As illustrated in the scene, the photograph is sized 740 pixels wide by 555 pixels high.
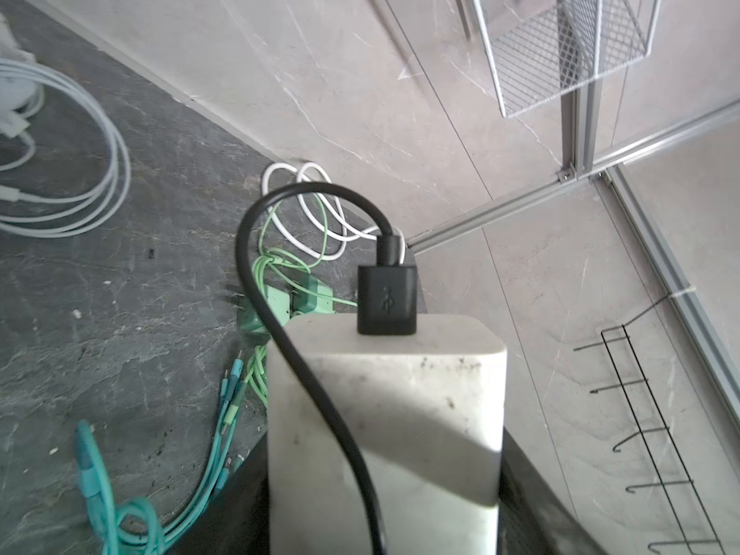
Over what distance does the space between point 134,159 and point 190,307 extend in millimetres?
129

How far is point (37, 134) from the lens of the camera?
226 mm

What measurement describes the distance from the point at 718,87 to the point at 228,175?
2.712 feet

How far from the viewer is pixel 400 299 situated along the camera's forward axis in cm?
7.6

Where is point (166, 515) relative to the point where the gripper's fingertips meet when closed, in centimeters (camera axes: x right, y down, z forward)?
(-14.1, 10.3, 12.8)

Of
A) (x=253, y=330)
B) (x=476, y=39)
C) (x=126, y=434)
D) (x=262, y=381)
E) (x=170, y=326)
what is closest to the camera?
(x=126, y=434)

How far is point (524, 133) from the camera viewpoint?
0.529 metres

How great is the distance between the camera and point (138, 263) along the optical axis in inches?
10.06

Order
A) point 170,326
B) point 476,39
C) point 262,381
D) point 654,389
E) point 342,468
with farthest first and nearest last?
point 654,389 > point 476,39 > point 262,381 > point 170,326 > point 342,468

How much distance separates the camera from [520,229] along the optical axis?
0.719 meters

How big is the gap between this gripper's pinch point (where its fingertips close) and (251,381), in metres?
0.221

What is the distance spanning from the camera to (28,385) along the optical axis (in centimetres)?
19.1

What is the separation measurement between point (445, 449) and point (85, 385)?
243 mm

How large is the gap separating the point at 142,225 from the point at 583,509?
811mm

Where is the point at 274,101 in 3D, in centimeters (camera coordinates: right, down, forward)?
(-12.0, -20.8, 39.0)

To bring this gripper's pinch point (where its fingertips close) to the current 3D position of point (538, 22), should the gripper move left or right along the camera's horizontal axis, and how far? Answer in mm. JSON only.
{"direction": "right", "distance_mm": 182}

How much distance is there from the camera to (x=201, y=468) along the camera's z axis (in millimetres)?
250

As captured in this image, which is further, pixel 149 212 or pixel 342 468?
pixel 149 212

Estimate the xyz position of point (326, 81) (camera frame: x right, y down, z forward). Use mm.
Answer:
(-52, -228, 378)

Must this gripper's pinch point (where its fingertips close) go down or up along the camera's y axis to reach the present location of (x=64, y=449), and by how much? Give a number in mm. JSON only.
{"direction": "down", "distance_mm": 47}

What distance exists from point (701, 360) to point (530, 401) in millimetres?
296

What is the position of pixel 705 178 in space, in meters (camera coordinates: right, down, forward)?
(0.644, -0.177, 0.549)

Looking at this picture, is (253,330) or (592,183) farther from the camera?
(592,183)

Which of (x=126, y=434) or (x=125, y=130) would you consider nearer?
(x=126, y=434)

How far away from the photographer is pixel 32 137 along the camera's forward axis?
223 mm

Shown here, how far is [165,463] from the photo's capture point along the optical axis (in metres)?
0.232

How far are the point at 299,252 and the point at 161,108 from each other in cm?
19.9
